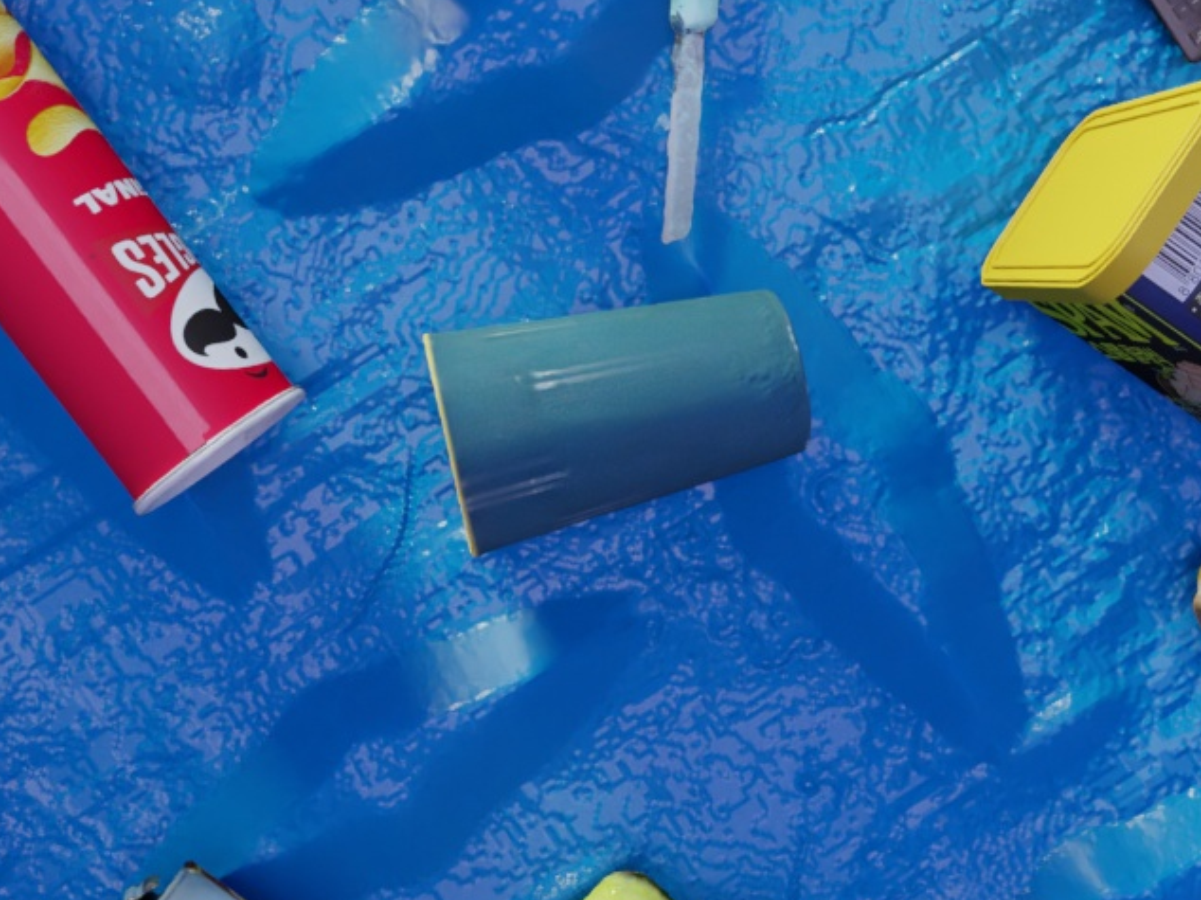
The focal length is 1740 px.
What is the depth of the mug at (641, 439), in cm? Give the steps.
Edges: (446, 449), (805, 368)
True size ≈ 12.6 cm
Size in the image = √((805 - 446)² + (449 - 368)²) = 368 px
Distance from the camera = focal length · true size / size in the image = 1740 · 12.6 / 368 = 59.6 cm
